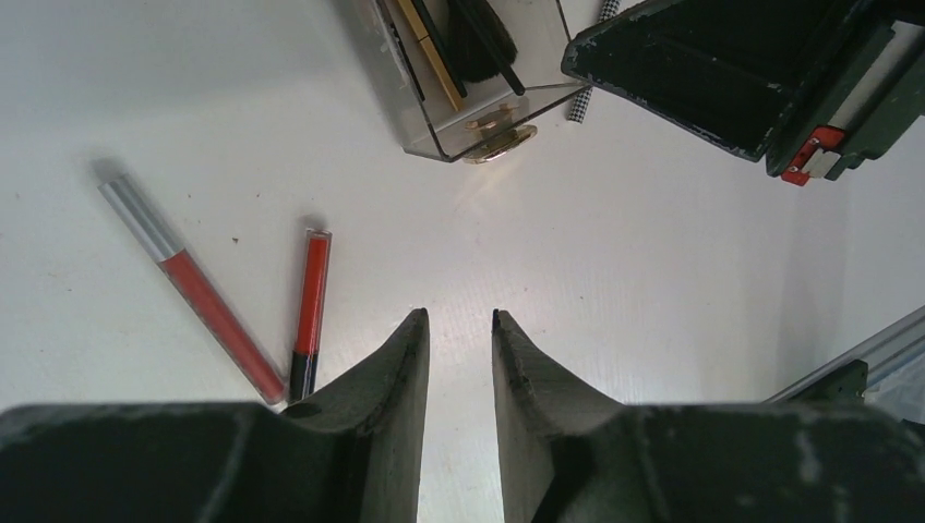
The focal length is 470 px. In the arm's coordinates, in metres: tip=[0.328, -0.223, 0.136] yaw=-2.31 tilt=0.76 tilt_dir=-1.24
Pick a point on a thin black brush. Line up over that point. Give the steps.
Thin black brush: pixel (483, 48)
Going straight down, the gripper lands at: (368, 247)
Error right in the image ≈ 0.061 m
Error up in the image ≈ 0.104 m
Image right, in the arm's axes = (cos(yaw), sin(yaw)) = (cos(-2.31), sin(-2.31)) = (-0.674, -0.739)
Image up, in the arm's axes = (-sin(yaw), cos(yaw)) = (0.739, -0.674)
Move = error right × image right + error up × image up = 0.061 × (-0.674, -0.739) + 0.104 × (0.739, -0.674) = (0.036, -0.115) m
Target = tip + move = (0.328, -0.223) + (0.036, -0.115) = (0.364, -0.338) m
Length of the move = √(0.036² + (-0.115)²) = 0.121 m
Lined up before the move (within 0.02 m)? 0.121 ≥ 0.02, so no
